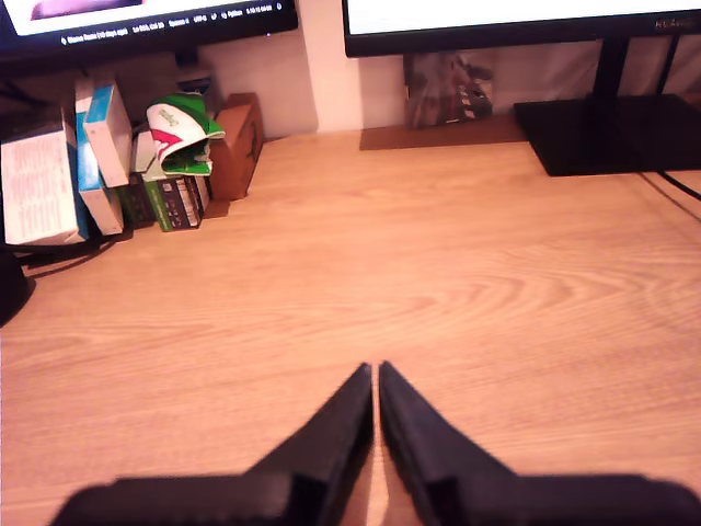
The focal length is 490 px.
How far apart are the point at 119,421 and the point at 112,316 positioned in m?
0.098

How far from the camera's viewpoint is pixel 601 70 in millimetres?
539

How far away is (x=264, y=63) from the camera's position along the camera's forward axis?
0.549 meters

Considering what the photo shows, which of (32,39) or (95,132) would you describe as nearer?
(95,132)

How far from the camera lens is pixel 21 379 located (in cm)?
30.1

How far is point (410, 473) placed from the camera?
0.085 meters

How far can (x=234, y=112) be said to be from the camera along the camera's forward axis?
510 millimetres

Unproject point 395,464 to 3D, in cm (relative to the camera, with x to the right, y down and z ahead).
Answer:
(0.7, 3.9, 10.1)

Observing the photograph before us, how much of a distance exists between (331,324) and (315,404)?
64 millimetres

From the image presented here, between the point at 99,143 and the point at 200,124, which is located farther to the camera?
the point at 200,124

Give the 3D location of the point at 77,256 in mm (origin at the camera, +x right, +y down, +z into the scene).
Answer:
(-235, -13, 410)

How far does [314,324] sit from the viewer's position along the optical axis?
321 mm

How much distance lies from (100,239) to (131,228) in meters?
0.028

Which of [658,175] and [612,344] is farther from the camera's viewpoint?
[658,175]

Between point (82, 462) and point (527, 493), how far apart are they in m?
0.263

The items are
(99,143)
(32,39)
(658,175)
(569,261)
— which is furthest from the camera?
(658,175)

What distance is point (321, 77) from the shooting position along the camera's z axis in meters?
0.561

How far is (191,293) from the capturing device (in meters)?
0.358

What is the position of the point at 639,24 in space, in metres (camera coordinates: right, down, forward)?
(0.249, -0.225, 0.449)

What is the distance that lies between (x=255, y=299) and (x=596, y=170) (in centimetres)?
33.1

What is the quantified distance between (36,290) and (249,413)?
22.3 cm

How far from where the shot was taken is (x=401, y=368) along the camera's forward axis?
28.5 cm

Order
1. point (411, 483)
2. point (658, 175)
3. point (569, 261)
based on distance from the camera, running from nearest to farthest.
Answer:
point (411, 483), point (569, 261), point (658, 175)
